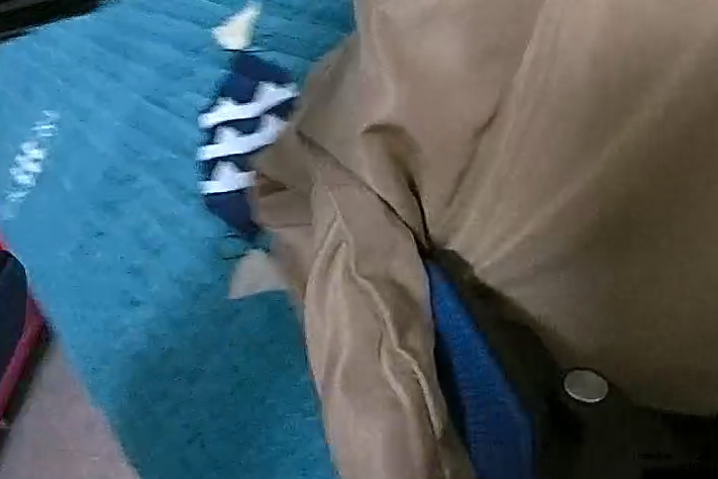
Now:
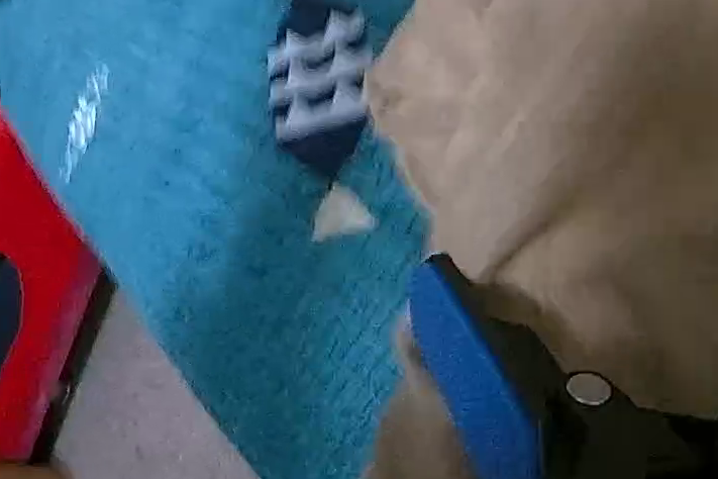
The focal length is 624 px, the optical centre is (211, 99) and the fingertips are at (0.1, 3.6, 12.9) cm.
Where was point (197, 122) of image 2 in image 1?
[132, 177]
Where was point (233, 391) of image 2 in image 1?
[153, 441]
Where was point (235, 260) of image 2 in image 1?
[159, 313]
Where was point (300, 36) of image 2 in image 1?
[234, 101]
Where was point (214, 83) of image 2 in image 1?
[150, 139]
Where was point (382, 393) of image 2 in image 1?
[283, 452]
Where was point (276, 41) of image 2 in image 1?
[211, 104]
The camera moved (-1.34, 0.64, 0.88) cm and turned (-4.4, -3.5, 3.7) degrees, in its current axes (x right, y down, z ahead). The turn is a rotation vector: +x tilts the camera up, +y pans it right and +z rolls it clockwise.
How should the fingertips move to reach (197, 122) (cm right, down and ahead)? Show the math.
In image 1: (132, 177)
Lens distortion: small
Corrected for the turn = (132, 177) rotated by (4.4, 3.5, -3.7) degrees = (174, 132)
Disparity in x = 174 - 197 = -23 px
Pixels from centre = 174 - 211 = -37 px
Depth = (focal length · move right - pixels from centre · move ahead) / disparity = (624 · (-1.34) - (-37) · 0.88) / (-23) = (-836.16 - (-32.56)) / (-23) = -803.6 / (-23) = 34.9 cm
Right of the camera = (x - centre x) · depth / focal length = (197 - 211) · 34.9 / 624 = -0.8 cm
Down from the camera = (y - centre y) · depth / focal length = (122 - 99) · 34.9 / 624 = 1.3 cm
From the fingertips = (right, down, depth) - fingertips = (-0.8, 1.3, 34.9) - (0.1, 3.6, 12.9) = (-0.9, -2.3, 22.0) cm
If I closed now, would that point be between the fingertips? no
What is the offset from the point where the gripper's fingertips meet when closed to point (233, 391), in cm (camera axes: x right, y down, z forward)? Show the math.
In image 1: (153, 441)
Lens distortion: too large to triangulate
Depth ≈ 26.1 cm
Right of the camera ≈ 1.0 cm
Down from the camera ≈ 13.3 cm
From the fingertips = (right, down, depth) - fingertips = (1.0, 13.3, 26.1) - (0.1, 3.6, 12.9) = (0.9, 9.7, 13.2) cm
If I closed now, would that point be between the fingertips? no
